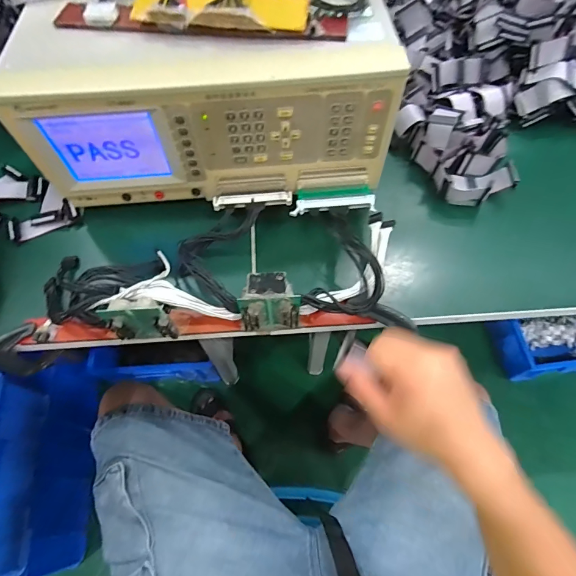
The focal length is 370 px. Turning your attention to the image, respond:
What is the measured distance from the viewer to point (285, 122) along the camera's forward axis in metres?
0.410

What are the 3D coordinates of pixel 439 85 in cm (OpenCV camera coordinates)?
(23.5, -31.3, 57.3)

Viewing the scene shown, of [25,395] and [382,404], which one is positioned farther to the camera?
[25,395]

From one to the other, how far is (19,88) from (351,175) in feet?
1.216

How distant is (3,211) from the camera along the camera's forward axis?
20.29 inches

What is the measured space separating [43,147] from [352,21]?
375 mm

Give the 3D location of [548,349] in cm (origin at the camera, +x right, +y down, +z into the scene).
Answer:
(81.0, 19.1, 114.9)

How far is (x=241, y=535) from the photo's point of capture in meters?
0.471

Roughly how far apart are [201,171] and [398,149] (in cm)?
30.4

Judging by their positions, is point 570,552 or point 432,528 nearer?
point 570,552

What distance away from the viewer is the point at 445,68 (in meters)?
0.566

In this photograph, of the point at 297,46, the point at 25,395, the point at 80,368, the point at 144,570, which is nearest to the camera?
the point at 297,46

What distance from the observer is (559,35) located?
544 millimetres

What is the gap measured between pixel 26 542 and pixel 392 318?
82.3 cm

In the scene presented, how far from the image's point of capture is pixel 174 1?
0.384m

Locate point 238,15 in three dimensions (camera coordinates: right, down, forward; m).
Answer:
(-0.049, -0.272, 0.368)

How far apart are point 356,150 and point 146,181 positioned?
269mm

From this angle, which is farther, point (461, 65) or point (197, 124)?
point (461, 65)

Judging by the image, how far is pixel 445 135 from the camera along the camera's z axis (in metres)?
0.537

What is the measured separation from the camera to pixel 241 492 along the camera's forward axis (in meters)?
0.525

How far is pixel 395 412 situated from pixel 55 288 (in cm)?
41.6

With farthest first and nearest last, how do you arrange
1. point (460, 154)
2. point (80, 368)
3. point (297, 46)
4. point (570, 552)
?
point (80, 368) > point (460, 154) > point (297, 46) > point (570, 552)

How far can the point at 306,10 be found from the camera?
0.383m
